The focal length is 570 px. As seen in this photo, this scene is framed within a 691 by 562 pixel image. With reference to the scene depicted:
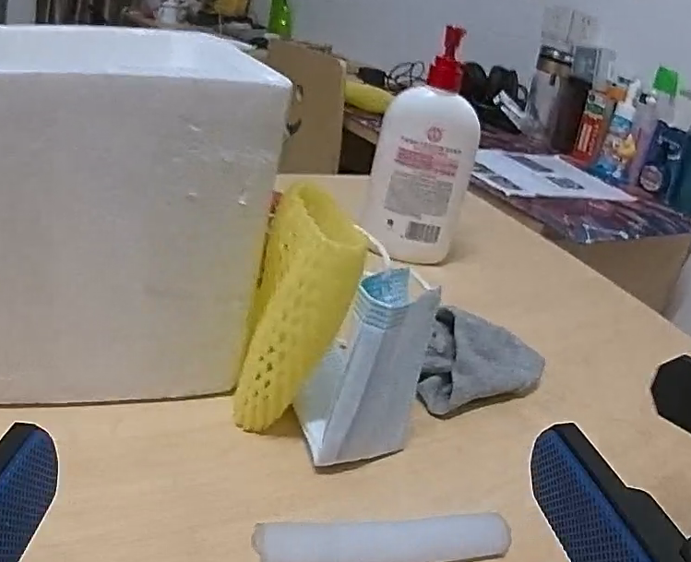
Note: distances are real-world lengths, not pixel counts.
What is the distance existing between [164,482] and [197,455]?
0.023 metres

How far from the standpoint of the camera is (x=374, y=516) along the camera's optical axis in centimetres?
23.5

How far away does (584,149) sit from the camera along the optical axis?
43.68 inches

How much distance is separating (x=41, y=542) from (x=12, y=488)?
0.132 meters

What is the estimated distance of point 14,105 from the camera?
17.2cm

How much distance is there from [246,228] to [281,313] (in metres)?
0.039

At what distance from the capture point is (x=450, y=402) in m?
0.301

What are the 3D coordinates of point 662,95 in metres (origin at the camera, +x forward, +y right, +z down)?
(0.991, 0.660, -0.369)

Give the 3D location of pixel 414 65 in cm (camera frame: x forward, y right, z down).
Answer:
(167.2, 22.4, -66.4)

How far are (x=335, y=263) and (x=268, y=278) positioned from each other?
0.057 metres

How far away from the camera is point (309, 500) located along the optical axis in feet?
0.775

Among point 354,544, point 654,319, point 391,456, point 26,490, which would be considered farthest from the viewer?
point 654,319

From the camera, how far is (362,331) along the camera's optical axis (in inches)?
8.90

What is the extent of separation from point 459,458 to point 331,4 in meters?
2.117

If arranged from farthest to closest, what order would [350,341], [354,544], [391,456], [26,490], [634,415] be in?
[634,415] → [391,456] → [350,341] → [354,544] → [26,490]

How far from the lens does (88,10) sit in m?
2.859

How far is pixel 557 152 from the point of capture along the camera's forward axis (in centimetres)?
110.4

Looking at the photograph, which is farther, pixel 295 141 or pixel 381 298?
pixel 295 141

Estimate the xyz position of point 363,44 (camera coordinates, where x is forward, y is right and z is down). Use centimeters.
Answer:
(190.3, 7.4, -83.8)

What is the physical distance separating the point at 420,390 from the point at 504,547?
4.32 inches

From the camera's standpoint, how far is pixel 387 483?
25.4 centimetres

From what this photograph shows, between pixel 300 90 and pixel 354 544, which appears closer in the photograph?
pixel 354 544

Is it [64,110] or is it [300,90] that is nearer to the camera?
[64,110]
